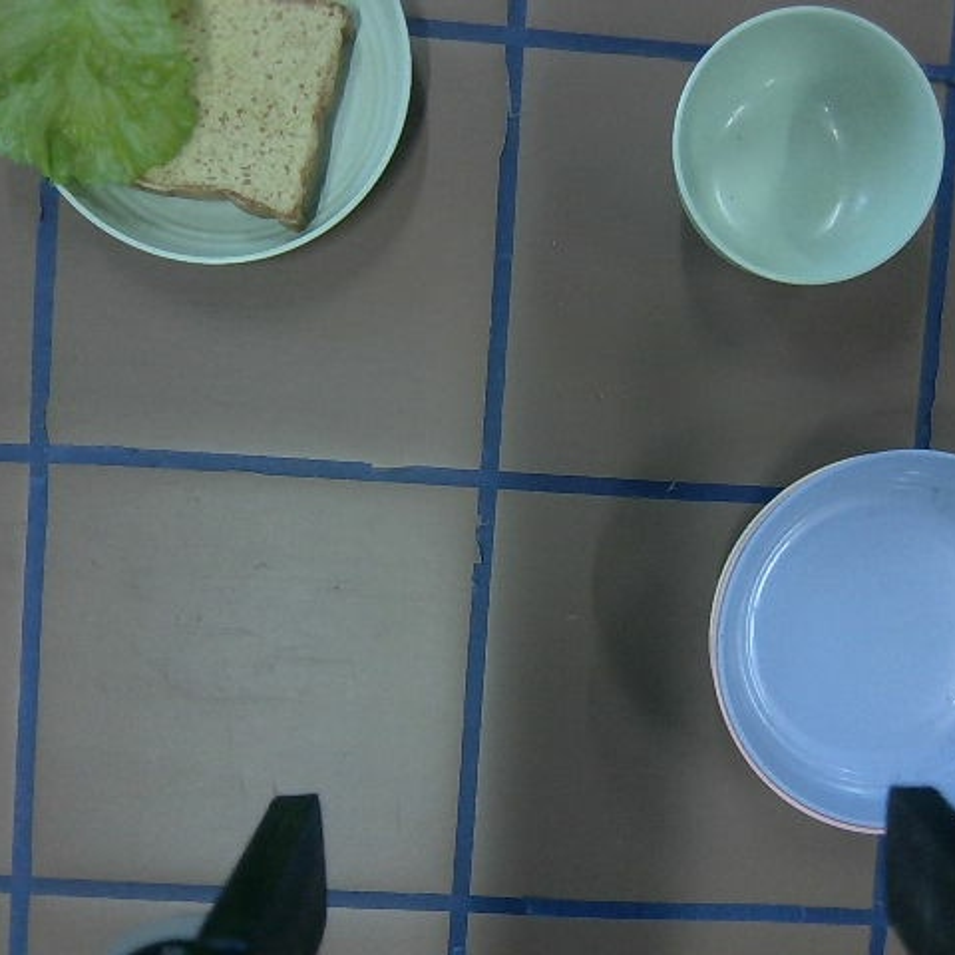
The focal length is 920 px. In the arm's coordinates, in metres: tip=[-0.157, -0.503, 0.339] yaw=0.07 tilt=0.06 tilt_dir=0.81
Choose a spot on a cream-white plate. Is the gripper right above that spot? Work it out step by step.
Cream-white plate: pixel (188, 229)
Where the gripper would land: (524, 541)
Gap right in the picture ≈ -0.172 m
Gap up in the picture ≈ 0.170 m
Picture right, in the arm's axes = (cos(yaw), sin(yaw)) = (cos(0.07), sin(0.07)) = (0.998, 0.070)
Picture up, in the arm's axes = (-sin(yaw), cos(yaw)) = (-0.070, 0.998)
Move = gap right · picture right + gap up · picture up = -0.172 · (0.998, 0.070) + 0.170 · (-0.070, 0.998) = (-0.184, 0.158) m
Target = tip + move = (-0.157, -0.503) + (-0.184, 0.158) = (-0.341, -0.345) m
Length of the move = √((-0.184)² + 0.158²) = 0.243 m
Lined up (within 0.02 m)? 0.243 ≥ 0.02, so no
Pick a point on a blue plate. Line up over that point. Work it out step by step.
Blue plate: pixel (900, 617)
Where the gripper would land: (524, 541)
Gap right in the picture ≈ 0.208 m
Gap up in the picture ≈ -0.048 m
Picture right, in the arm's axes = (cos(yaw), sin(yaw)) = (cos(0.07), sin(0.07)) = (0.998, 0.070)
Picture up, in the arm's axes = (-sin(yaw), cos(yaw)) = (-0.070, 0.998)
Move = gap right · picture right + gap up · picture up = 0.208 · (0.998, 0.070) + (-0.048) · (-0.070, 0.998) = (0.211, -0.033) m
Target = tip + move = (-0.157, -0.503) + (0.211, -0.033) = (0.054, -0.536) m
Length of the move = √(0.211² + (-0.033)²) = 0.214 m
Already lined up (within 0.02 m)? 0.214 ≥ 0.02, so no
